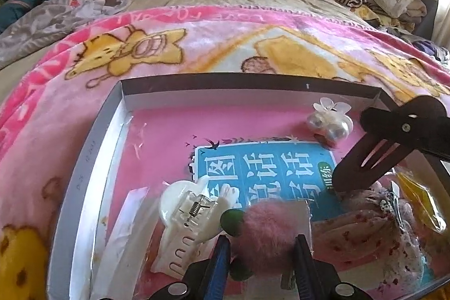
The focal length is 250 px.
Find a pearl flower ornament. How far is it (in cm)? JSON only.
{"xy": [329, 119], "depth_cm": 22.5}
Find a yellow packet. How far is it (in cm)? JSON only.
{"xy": [421, 201], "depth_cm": 17.7}
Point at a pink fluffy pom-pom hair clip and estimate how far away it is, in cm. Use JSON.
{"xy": [267, 237], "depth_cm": 10.8}
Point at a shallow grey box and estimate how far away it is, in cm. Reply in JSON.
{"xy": [101, 145], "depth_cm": 16.8}
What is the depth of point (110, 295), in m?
0.107
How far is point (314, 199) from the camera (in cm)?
18.8
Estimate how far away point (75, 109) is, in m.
0.217
